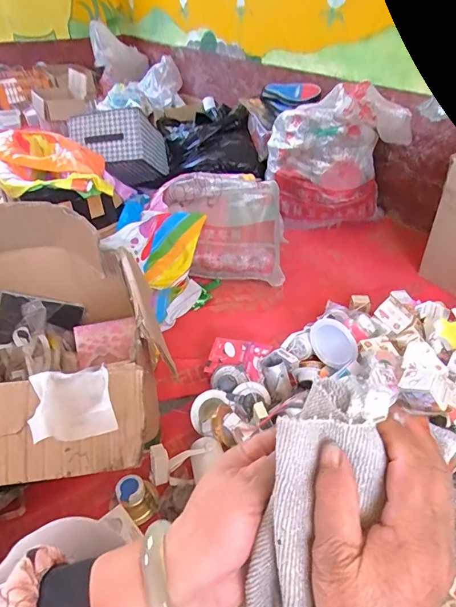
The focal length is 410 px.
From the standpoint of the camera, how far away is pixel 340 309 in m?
1.234

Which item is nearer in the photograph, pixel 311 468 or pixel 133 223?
pixel 311 468

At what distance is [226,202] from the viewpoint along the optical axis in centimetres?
142.8

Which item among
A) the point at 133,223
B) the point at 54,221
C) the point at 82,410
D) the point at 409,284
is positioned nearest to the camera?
the point at 82,410

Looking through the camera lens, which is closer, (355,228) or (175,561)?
(175,561)

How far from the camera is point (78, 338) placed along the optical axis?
0.982m

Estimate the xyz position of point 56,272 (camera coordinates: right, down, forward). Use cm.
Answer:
(-41.2, -7.5, 98.3)

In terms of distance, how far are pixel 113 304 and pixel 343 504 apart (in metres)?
0.884

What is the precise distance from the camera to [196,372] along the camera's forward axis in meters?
1.109

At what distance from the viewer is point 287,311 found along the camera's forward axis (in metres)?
1.374

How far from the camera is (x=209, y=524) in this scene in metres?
0.243

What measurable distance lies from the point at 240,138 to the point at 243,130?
41 millimetres

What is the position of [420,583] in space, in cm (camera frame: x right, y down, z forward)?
(9.3, 13.5, 19.7)

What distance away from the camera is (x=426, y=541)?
0.665ft

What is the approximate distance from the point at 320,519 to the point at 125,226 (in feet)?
4.003

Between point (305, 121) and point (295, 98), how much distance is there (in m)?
0.484

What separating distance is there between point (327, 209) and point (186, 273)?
2.194ft

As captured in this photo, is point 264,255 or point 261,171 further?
point 261,171

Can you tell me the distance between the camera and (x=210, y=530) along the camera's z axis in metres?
0.242

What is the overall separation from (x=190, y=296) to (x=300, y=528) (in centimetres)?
109.1

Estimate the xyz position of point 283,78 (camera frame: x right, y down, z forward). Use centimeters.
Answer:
(29.8, -122.3, 221.5)

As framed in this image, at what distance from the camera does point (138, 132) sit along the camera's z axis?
1.519 m

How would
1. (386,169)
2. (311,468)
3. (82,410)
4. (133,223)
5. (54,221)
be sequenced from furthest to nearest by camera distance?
1. (386,169)
2. (133,223)
3. (54,221)
4. (82,410)
5. (311,468)
